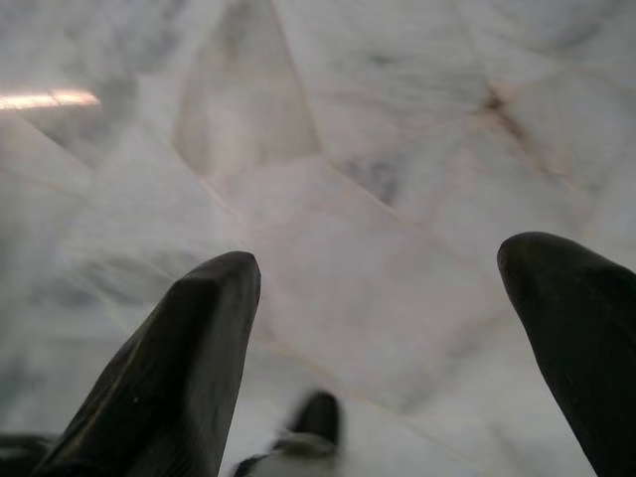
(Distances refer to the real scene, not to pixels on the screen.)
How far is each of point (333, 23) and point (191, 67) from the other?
301 millimetres

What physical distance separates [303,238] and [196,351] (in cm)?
63.4

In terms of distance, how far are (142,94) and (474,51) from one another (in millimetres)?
674

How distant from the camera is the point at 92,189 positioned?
0.798 meters

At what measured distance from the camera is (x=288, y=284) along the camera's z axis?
2.227 feet

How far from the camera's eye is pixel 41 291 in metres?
0.790

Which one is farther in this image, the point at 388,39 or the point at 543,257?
the point at 388,39

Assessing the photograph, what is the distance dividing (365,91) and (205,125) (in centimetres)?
31.9

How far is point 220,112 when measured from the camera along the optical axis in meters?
0.793

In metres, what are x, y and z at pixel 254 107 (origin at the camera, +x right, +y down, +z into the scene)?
(-0.127, -0.238, 0.788)

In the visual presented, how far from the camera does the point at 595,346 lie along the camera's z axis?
0.066 m

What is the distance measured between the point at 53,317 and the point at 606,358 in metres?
0.924

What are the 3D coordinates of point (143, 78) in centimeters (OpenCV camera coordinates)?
(-35.7, -30.8, 81.8)

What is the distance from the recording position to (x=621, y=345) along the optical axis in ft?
0.208

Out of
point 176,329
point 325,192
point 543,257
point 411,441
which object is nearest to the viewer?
point 176,329

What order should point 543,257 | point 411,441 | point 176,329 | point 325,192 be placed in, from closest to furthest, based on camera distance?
point 176,329 < point 543,257 < point 411,441 < point 325,192

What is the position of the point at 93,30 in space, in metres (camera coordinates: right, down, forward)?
(-0.472, -0.416, 0.844)

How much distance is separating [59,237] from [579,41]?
3.656 ft

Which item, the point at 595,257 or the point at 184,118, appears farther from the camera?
the point at 184,118

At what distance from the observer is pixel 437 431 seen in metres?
0.616

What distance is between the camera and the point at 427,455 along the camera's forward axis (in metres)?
0.611

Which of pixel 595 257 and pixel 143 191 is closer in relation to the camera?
pixel 595 257

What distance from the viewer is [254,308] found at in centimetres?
10.2
